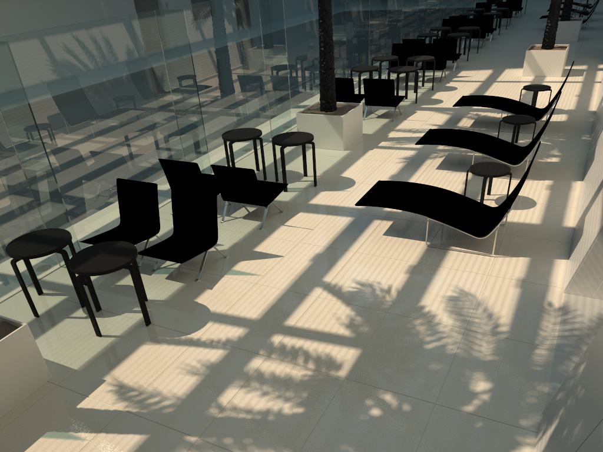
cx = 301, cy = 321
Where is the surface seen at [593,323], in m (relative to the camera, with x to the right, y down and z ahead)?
(2.89, 0.02, 5.07)

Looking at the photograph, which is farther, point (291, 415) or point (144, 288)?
point (144, 288)

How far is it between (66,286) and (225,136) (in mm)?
3825

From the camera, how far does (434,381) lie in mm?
4558

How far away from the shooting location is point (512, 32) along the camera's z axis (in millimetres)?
21051

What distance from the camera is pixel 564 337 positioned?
4932mm

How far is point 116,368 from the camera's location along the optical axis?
4.99 m

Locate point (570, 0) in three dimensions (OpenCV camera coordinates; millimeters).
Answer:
(9341, -11143, 17800)

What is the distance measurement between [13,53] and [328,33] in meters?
5.67

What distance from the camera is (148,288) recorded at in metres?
6.20

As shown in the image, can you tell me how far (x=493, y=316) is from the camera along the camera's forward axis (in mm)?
5282

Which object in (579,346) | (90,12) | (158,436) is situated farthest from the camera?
(90,12)

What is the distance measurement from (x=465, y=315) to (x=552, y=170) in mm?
4637

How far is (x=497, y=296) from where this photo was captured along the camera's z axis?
5.58 m

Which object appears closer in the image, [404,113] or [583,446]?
[583,446]

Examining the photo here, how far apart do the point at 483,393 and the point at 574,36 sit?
19161mm

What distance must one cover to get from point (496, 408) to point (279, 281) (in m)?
2.91

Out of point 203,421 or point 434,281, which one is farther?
point 434,281

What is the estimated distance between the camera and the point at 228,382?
4725mm

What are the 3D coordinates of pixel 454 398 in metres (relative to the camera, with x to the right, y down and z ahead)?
(1.30, 0.66, 4.36)

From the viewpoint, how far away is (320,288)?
5937 mm

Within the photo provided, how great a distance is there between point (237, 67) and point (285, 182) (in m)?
2.62

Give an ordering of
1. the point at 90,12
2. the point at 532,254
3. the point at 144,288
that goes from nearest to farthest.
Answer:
the point at 144,288, the point at 532,254, the point at 90,12
